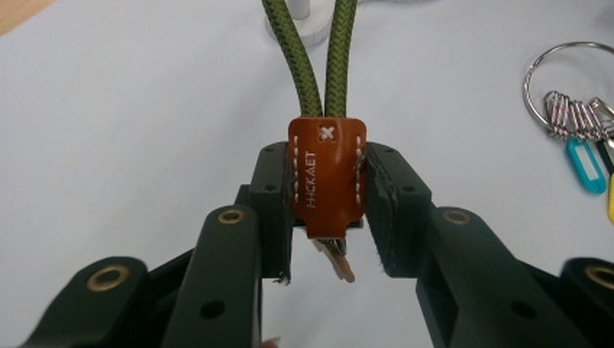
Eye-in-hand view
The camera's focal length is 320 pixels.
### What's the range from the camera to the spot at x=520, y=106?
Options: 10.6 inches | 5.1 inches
10.6 inches

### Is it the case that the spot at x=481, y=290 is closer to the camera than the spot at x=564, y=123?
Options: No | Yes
Yes

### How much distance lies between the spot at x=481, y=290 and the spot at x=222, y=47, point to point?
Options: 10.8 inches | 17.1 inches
10.8 inches

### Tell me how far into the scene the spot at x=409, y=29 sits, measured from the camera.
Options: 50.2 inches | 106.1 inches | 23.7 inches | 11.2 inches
11.2 inches

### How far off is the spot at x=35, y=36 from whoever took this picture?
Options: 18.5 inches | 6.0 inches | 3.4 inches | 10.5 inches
10.5 inches

